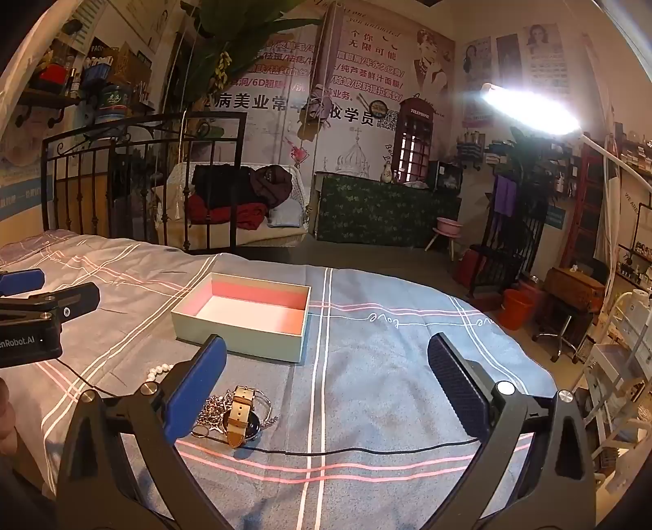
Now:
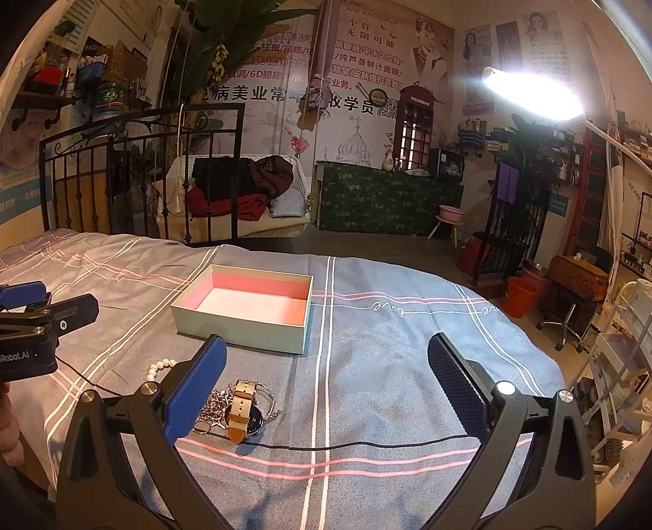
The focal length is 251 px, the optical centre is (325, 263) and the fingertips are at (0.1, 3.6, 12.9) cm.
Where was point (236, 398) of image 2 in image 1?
[234, 404]
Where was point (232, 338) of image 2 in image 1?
[231, 346]
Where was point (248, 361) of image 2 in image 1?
[246, 368]
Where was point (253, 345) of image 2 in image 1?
[251, 353]
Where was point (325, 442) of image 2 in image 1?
[321, 447]
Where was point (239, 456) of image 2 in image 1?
[237, 459]
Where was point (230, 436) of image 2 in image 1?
[228, 440]
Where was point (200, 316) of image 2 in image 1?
[199, 323]
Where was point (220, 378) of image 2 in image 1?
[219, 381]
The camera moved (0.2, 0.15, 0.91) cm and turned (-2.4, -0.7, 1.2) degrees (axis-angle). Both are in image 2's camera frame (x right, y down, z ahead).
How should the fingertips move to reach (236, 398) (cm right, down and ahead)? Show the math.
Match in image 1: (234, 404)
Lens distortion: too large to triangulate
Depth ≈ 18.5 cm
Right of the camera ≈ -7.7 cm
Down from the camera ≈ 11.8 cm
Offset = (right, down, depth) − fingertips = (-7.7, 11.8, 18.5) − (0.1, 3.6, 12.9) = (-7.8, 8.2, 5.6) cm
Between the fingers? no
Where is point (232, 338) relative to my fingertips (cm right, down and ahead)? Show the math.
Match in image 1: (231, 346)
Lens distortion: small
Corrected for the turn = (231, 346) rotated by (2.4, 0.7, -1.2) degrees = (237, 336)
Parallax in x = 237 − 232 = 5 px, too small to triangulate
Depth ≈ 32.3 cm
Right of the camera ≈ -12.9 cm
Down from the camera ≈ 10.6 cm
Offset = (right, down, depth) − fingertips = (-12.9, 10.6, 32.3) − (0.1, 3.6, 12.9) = (-13.0, 7.0, 19.4) cm
Between the fingers? no
